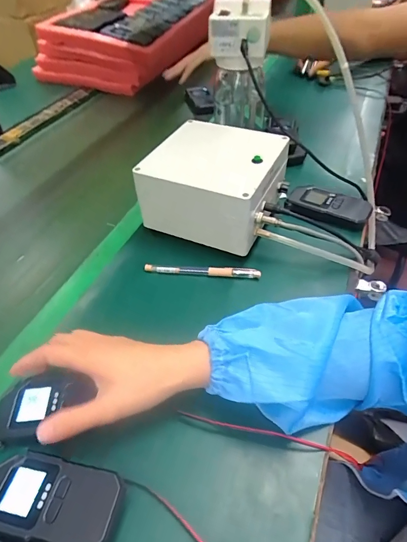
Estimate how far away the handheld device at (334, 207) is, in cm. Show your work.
Edge pixels: (288, 196), (369, 217)
Actual size across the view ≈ 12.6 cm
Size in the image = √((369 − 288)² + (217 − 196)²) = 84 px
Focal length ≈ 360 px
Distance from the camera = focal length × actual size / size in the image = 360 × 12.6 / 84 = 54.0 cm
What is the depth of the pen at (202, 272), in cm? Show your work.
Edge pixels: (143, 268), (261, 274)
Actual size across the view ≈ 15.3 cm
Size in the image = √((261 − 143)² + (274 − 268)²) = 118 px
Distance from the camera = focal length × actual size / size in the image = 360 × 15.3 / 118 = 46.7 cm
